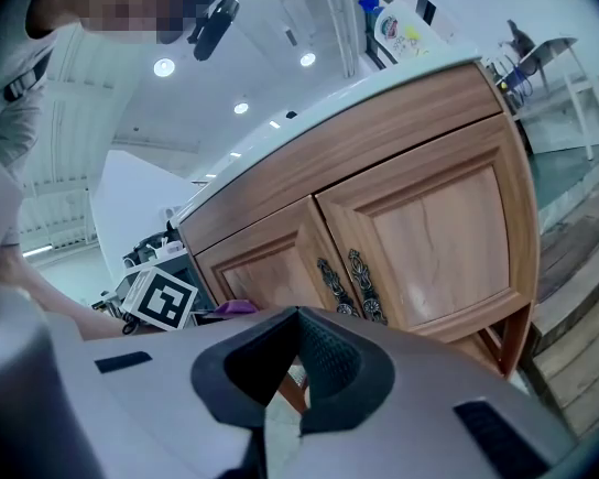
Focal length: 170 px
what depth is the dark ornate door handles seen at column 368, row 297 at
20.5 centimeters
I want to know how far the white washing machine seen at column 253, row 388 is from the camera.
I don't see a white washing machine.
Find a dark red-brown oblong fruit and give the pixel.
I don't see a dark red-brown oblong fruit.
